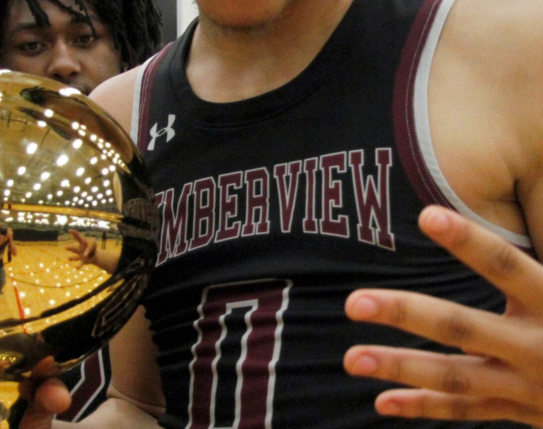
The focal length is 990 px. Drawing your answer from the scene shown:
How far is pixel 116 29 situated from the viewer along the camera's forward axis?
2142 mm

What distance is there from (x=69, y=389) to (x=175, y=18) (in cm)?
581

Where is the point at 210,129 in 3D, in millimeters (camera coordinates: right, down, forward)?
(-65, -90, 1045)

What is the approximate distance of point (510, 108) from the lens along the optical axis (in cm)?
93

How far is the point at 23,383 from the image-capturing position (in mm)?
834

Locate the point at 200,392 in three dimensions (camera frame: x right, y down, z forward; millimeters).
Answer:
(-72, 179, 991)

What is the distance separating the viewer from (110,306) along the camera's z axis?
819 millimetres

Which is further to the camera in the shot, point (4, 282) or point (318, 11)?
point (318, 11)

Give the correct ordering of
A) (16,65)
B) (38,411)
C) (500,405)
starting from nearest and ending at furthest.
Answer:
(500,405)
(38,411)
(16,65)

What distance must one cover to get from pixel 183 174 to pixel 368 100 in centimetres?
21

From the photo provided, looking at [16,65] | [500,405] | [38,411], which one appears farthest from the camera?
[16,65]

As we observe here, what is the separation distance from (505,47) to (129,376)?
1.91ft

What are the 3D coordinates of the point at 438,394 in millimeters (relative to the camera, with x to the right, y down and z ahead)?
(108, 117, 656)

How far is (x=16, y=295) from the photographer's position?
0.76 meters

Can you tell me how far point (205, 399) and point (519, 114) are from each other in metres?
0.41

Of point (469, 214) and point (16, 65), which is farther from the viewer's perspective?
point (16, 65)

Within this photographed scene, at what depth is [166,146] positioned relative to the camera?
1.07 m

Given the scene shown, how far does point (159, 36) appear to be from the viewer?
229 cm

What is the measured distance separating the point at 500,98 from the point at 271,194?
23cm

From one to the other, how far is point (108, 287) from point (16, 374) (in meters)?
0.11

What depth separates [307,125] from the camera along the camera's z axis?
99 cm

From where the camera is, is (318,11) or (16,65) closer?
(318,11)

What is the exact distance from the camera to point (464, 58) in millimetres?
965
